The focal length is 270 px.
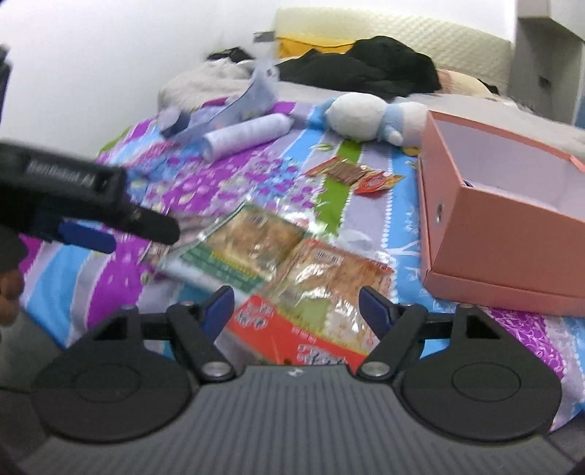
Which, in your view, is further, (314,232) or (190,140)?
(190,140)

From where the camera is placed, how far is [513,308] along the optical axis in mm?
201

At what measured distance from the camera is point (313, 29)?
61.47 inches

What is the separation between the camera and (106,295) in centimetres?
23.6

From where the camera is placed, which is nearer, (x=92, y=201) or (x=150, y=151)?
(x=92, y=201)

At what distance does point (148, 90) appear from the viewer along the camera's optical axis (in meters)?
1.219

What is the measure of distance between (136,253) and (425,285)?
312 millimetres

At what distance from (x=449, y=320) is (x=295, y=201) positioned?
1.002 feet

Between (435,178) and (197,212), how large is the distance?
29.7cm

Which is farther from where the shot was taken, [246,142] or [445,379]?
[246,142]

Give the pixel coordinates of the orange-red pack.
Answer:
(321,292)

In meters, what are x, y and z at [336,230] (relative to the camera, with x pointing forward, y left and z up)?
(0.313, -0.045, -0.005)

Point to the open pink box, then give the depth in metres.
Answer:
[512,219], 0.163 metres

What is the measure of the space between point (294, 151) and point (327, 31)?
162.7 cm

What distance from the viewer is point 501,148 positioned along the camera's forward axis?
0.368 metres

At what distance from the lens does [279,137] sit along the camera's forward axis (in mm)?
575

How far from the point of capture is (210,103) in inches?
27.17

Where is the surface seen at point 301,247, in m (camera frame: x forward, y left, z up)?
(0.276, -0.004, -0.022)

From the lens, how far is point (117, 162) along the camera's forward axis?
499mm
